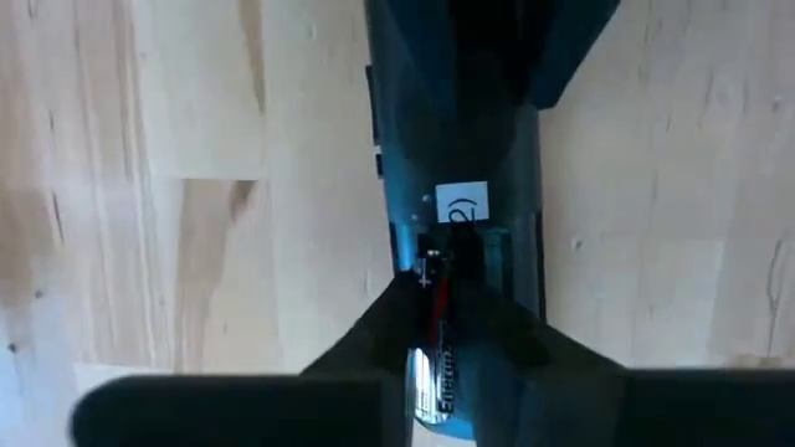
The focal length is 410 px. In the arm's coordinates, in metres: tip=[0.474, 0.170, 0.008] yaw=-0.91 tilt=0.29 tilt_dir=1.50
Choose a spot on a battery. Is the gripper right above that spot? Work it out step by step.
Battery: pixel (434, 365)
Where the gripper would land: (434, 293)
Gap right in the picture ≈ 0.003 m
Gap up in the picture ≈ -0.011 m
Picture right, in the arm's axes = (cos(yaw), sin(yaw)) = (cos(-0.91), sin(-0.91)) = (0.614, -0.790)
Picture up, in the arm's axes = (-sin(yaw), cos(yaw)) = (0.790, 0.614)
Move = gap right × picture right + gap up × picture up = 0.003 × (0.614, -0.790) + (-0.011) × (0.790, 0.614) = (-0.007, -0.009) m
Goal = tip + move = (0.474, 0.170) + (-0.007, -0.009) = (0.467, 0.161) m
Distance to move = √((-0.007)² + (-0.009)²) = 0.011 m
Lined up (within 0.02 m)? 0.011 < 0.02, so yes
